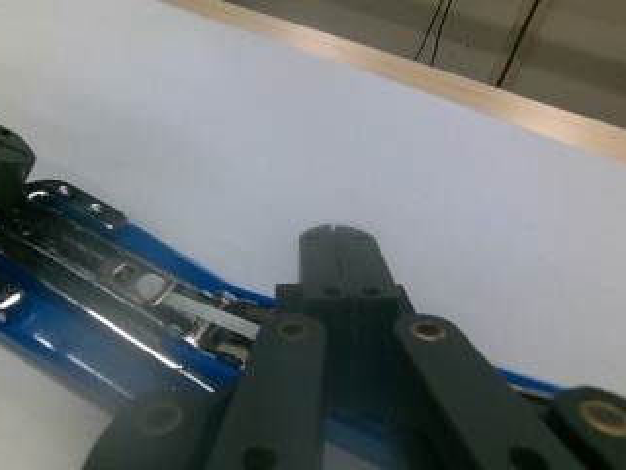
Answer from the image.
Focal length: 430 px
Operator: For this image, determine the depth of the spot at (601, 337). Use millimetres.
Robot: ~165 millimetres.
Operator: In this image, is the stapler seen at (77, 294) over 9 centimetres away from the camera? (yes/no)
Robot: Yes.
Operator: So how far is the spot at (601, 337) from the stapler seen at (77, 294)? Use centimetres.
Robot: ~18.6 centimetres.
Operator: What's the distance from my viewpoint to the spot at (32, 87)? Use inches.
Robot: ~9.5 inches.
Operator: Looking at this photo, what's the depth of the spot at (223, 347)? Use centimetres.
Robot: ~9.3 centimetres.
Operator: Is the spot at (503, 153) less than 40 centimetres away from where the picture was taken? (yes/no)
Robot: Yes.
